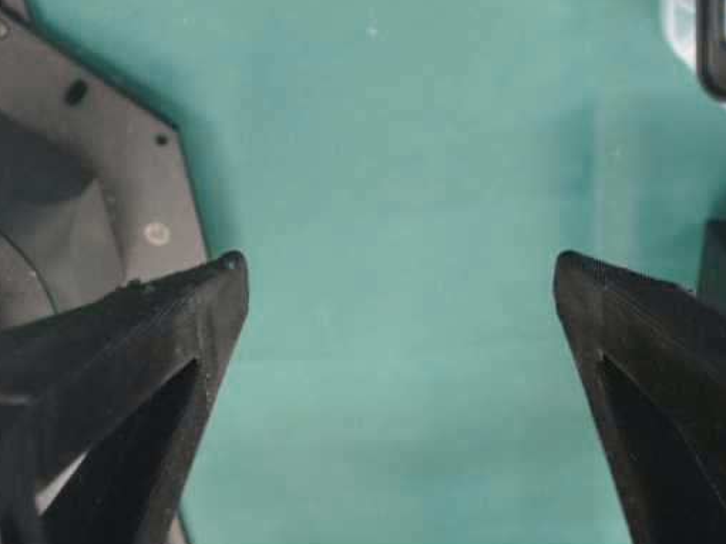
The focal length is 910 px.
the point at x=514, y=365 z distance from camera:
46.5 cm
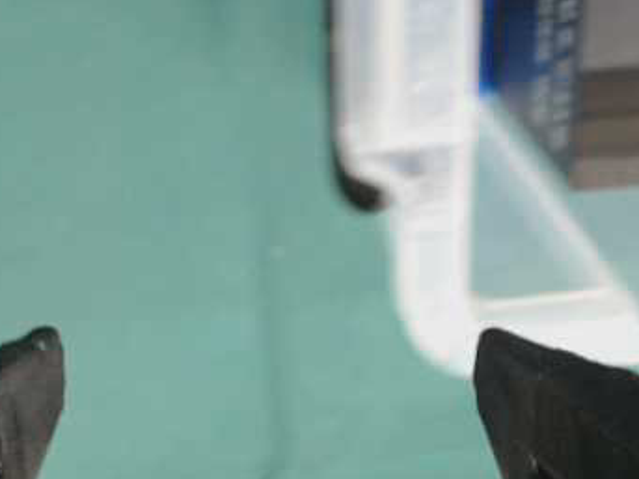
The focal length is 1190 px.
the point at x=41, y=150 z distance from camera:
40.0 cm
